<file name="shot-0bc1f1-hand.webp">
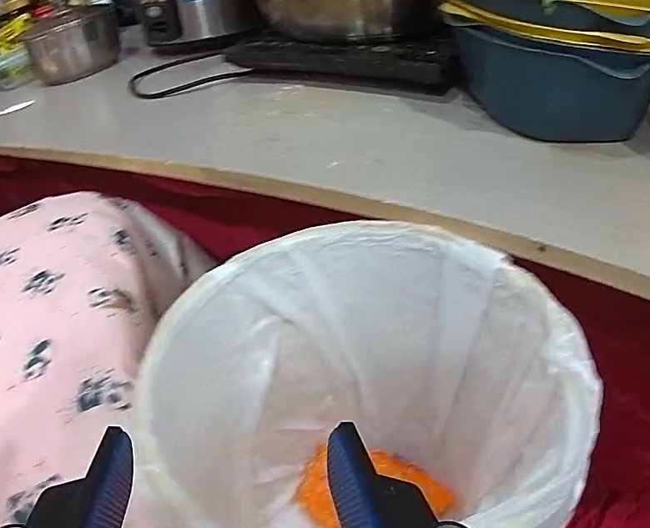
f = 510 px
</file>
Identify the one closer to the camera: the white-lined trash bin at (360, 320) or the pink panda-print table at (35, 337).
the pink panda-print table

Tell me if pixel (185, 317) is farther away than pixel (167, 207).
nope

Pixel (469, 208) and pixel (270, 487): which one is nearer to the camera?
pixel (469, 208)

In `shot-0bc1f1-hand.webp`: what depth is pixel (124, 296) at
about 0.354 metres

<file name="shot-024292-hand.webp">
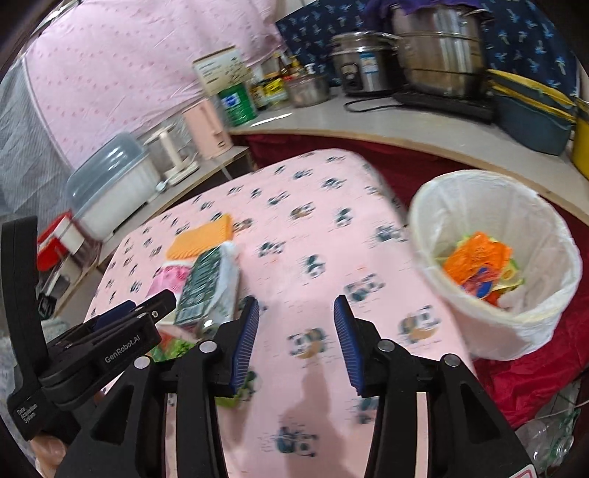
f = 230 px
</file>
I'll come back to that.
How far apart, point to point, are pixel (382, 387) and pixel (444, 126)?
about 0.513 metres

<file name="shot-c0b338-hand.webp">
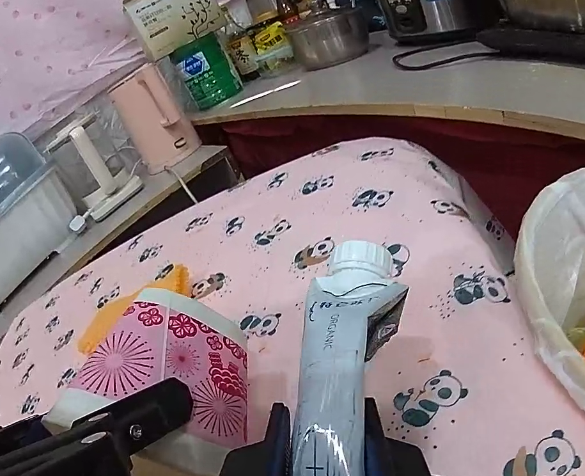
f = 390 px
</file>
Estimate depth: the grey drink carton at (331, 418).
about 0.094 metres

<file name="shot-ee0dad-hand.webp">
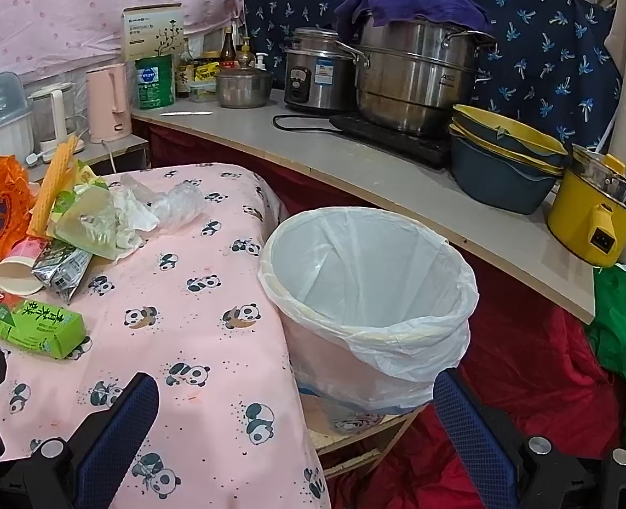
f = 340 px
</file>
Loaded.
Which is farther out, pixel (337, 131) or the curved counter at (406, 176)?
pixel (337, 131)

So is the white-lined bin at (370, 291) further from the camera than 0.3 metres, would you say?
yep

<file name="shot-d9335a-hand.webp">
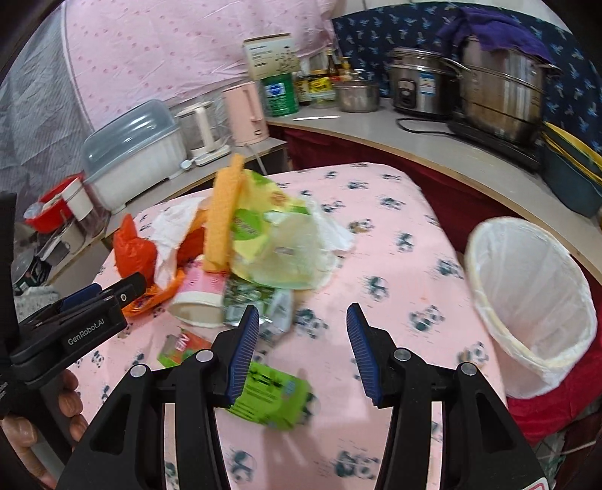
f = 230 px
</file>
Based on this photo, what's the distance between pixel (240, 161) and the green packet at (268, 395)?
about 0.240 metres

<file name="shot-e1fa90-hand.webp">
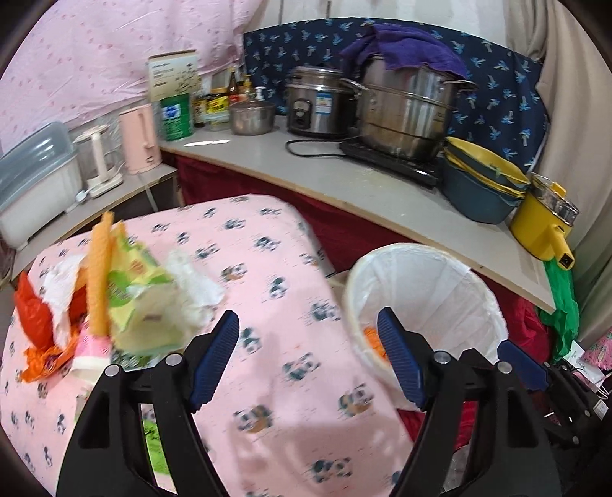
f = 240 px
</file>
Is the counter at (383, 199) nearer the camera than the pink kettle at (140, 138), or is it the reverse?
the counter

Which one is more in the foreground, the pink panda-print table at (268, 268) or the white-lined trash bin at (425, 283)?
the pink panda-print table

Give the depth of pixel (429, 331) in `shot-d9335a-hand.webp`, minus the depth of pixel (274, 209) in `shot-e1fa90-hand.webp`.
-0.246 metres

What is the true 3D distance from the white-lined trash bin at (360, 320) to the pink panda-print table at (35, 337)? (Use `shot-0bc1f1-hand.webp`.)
about 0.243 metres

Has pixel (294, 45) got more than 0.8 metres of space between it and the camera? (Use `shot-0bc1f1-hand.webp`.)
nope

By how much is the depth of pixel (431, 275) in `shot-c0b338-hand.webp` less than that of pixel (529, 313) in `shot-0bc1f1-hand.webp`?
0.061 metres

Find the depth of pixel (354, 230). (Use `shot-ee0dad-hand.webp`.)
about 0.498 metres

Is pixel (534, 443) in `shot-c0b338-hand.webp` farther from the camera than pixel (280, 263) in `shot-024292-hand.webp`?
nope

